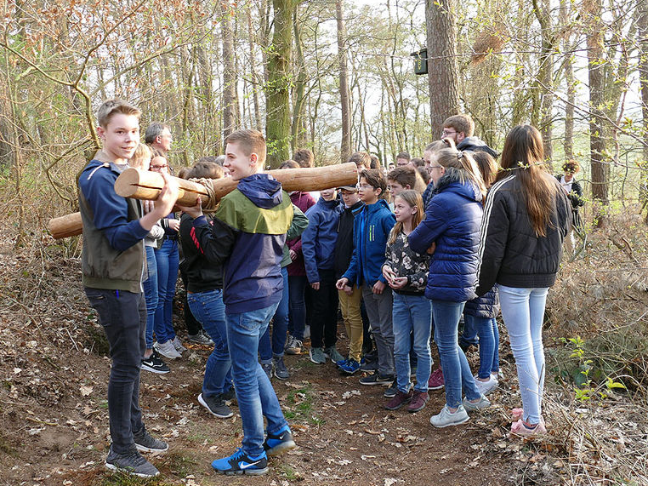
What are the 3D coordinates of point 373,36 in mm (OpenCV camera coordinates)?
(1996, -8281, 22430)

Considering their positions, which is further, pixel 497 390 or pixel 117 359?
pixel 497 390

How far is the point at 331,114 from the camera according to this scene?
28024mm

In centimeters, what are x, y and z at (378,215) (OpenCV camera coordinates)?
(56, -28, 573)

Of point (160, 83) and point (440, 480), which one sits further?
point (160, 83)

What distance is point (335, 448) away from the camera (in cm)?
460

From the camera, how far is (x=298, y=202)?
267 inches

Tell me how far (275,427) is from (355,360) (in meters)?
2.28

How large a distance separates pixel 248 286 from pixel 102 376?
2.69 meters

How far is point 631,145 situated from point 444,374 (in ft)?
8.21

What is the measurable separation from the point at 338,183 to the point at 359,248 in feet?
4.24

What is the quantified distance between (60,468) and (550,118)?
8.40 meters

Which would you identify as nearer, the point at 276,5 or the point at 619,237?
the point at 619,237

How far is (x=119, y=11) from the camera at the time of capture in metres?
6.28

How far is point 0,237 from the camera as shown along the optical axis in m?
7.65

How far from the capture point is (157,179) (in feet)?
11.0

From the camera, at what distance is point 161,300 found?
6.32 m

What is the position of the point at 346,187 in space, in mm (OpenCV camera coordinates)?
(249, -608, 6128)

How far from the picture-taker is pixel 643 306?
17.6 feet

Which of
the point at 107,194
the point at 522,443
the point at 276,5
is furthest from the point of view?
the point at 276,5

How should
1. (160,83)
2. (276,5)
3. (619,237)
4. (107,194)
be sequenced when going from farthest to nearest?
(276,5)
(160,83)
(619,237)
(107,194)

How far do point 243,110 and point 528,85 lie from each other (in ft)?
43.9

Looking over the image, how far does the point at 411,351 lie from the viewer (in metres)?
6.09
